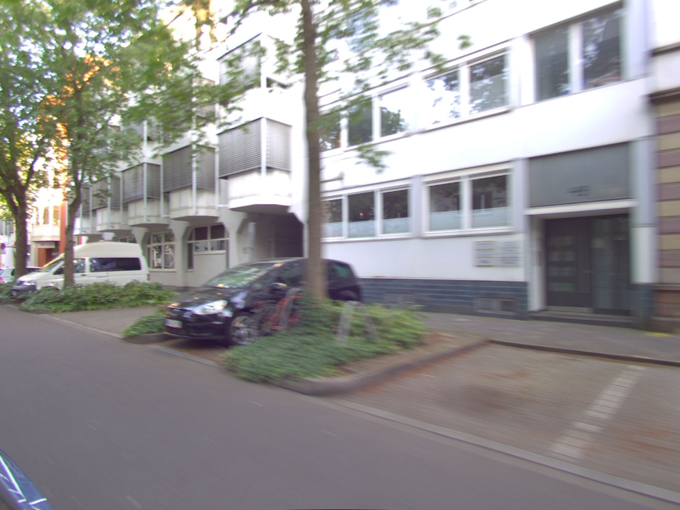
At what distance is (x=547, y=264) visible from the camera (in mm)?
10493

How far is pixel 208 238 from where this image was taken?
64.6 feet

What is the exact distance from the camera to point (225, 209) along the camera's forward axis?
18.3 m

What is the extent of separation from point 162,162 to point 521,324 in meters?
16.7

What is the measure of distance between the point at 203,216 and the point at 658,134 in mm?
15544

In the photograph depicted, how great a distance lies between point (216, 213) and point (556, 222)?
13.4 meters

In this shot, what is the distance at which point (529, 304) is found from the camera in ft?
32.0

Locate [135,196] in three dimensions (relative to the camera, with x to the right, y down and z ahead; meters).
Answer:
(-10.49, -2.93, 21.73)

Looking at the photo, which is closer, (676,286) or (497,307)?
(676,286)

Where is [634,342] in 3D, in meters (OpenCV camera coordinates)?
(5.12, 1.47, 7.38)

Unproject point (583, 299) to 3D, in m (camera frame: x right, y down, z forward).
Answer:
(5.71, 1.02, 9.96)

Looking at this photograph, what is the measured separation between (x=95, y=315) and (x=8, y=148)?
29.3 ft

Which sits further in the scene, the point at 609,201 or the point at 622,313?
the point at 622,313

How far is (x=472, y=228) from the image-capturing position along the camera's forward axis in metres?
10.8

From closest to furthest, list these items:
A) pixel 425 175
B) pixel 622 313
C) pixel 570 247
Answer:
pixel 622 313, pixel 570 247, pixel 425 175

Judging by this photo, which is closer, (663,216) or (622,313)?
(663,216)

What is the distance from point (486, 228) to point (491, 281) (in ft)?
4.18

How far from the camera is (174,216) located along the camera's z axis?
18.8 metres

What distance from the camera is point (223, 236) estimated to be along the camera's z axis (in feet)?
62.0

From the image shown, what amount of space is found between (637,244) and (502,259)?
2660 mm

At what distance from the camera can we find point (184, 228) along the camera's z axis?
811 inches

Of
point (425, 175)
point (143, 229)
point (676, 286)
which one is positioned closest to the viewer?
point (676, 286)

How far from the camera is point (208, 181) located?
59.6 ft
